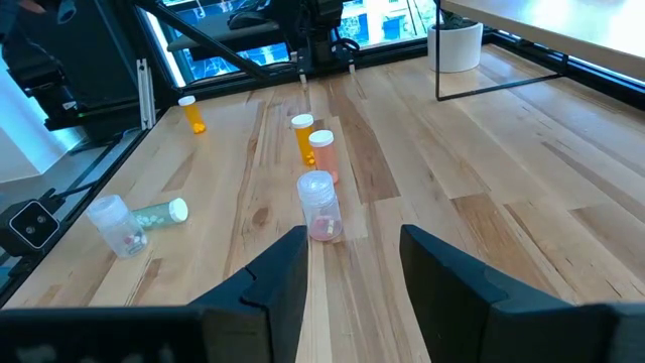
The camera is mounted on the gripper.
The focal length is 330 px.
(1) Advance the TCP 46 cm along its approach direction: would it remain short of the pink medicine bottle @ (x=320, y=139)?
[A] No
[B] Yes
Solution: A
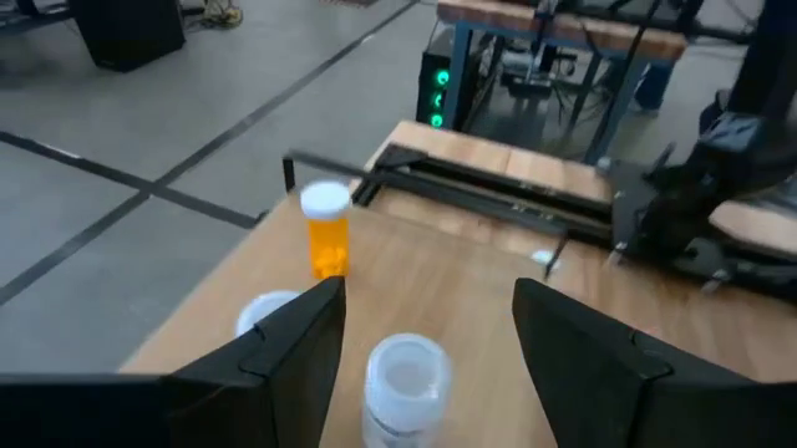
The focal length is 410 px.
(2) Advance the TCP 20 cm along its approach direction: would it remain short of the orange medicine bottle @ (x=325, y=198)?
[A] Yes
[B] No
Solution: B
